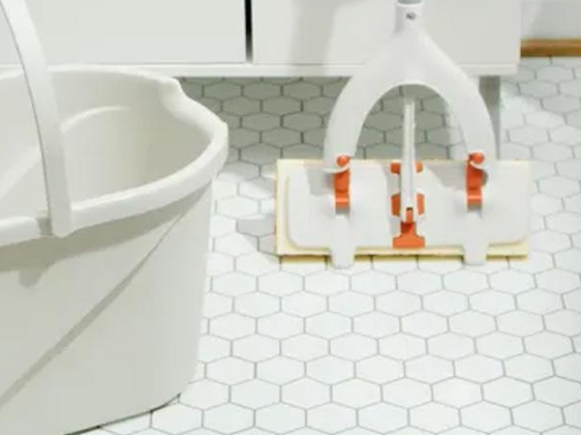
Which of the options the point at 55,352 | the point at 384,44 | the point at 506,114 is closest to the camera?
the point at 55,352

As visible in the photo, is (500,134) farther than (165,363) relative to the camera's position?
Yes

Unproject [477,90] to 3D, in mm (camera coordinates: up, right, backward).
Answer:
(151, 223, -2199)

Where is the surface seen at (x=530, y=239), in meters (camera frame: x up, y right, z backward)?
(-0.03, 0.29, -2.23)

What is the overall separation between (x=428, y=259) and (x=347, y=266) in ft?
0.32

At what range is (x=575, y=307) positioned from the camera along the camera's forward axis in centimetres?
210

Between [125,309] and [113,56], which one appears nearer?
[125,309]

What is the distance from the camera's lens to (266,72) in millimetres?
2266

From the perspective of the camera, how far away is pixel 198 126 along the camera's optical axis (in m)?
1.95

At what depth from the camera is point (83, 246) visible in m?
1.75

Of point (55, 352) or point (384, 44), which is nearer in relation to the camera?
point (55, 352)

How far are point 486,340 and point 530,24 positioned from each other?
80 cm

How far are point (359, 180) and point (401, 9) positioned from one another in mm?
228

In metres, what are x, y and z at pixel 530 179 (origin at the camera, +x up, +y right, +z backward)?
(0.05, 0.29, -2.24)

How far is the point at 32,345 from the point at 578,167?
899 millimetres

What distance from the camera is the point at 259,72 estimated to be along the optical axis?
227 cm

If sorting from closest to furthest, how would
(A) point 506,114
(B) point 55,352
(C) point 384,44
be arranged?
(B) point 55,352
(C) point 384,44
(A) point 506,114

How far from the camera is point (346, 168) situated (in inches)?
86.0

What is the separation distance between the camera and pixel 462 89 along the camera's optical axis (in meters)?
2.15

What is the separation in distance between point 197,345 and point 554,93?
859 mm

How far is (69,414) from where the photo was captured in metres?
1.87

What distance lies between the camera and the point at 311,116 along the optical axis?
2535 millimetres

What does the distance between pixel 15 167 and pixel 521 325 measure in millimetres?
591
